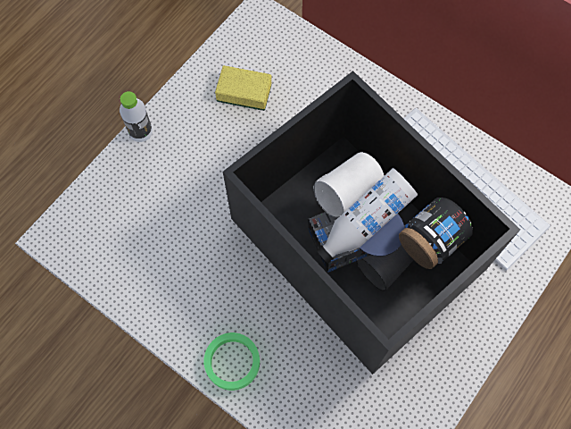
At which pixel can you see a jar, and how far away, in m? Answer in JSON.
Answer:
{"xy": [435, 232], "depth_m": 1.220}

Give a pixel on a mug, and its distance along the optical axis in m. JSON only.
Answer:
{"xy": [347, 183], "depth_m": 1.253}

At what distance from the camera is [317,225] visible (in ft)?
4.272

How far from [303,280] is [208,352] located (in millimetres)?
220

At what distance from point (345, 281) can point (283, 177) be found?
23.5 cm

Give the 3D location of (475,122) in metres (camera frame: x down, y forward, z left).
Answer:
(-0.233, 1.880, -0.484)

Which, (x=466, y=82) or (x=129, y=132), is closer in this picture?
(x=129, y=132)

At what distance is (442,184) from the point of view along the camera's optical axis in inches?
50.87

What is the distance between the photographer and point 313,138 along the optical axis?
1.393 m

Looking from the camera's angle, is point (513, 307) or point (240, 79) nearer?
point (513, 307)

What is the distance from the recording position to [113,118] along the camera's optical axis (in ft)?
7.544

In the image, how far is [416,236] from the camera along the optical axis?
122.4 centimetres

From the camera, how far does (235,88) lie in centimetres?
150.6

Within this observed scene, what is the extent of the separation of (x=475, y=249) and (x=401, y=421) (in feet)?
1.108

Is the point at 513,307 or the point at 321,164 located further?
the point at 321,164

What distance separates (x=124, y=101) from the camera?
1.388 meters

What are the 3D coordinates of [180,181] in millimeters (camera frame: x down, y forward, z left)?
(-65, 1471, 209)

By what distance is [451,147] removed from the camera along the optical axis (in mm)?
1480

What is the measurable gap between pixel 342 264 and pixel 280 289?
14.3 cm
